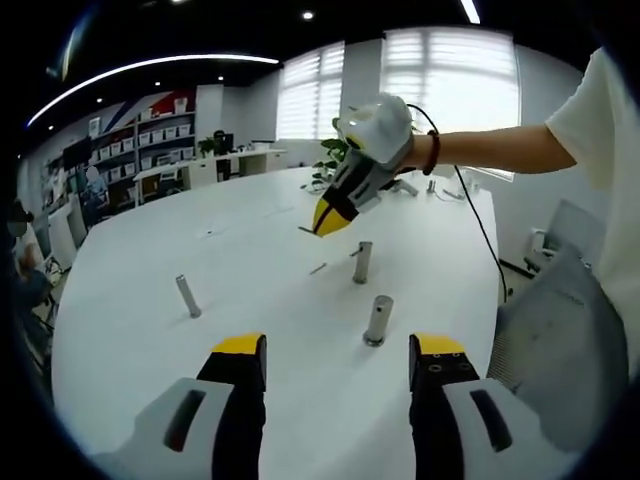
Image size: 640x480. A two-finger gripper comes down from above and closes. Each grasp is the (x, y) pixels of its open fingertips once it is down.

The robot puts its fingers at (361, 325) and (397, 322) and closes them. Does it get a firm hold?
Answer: Yes

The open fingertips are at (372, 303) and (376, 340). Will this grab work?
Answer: Yes

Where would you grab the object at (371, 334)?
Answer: [[371, 305], [385, 336]]

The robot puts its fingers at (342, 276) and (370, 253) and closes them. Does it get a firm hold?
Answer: Yes

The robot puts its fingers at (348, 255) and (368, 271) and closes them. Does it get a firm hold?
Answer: Yes

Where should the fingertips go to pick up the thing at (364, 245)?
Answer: [[348, 253], [371, 272]]

